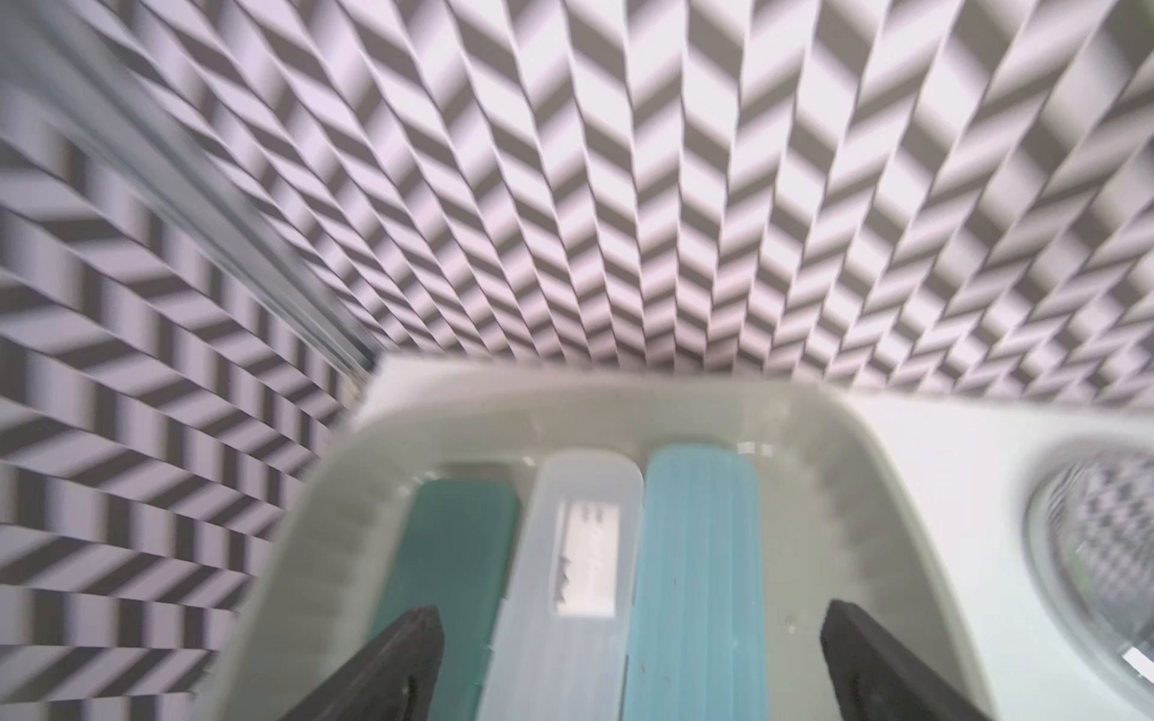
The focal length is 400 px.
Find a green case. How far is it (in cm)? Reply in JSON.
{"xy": [454, 551], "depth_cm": 27.3}
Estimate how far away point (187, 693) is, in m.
0.286
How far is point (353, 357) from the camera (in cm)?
38.3
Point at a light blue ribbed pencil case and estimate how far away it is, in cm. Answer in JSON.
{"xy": [699, 611], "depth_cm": 25.2}
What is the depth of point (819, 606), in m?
0.249
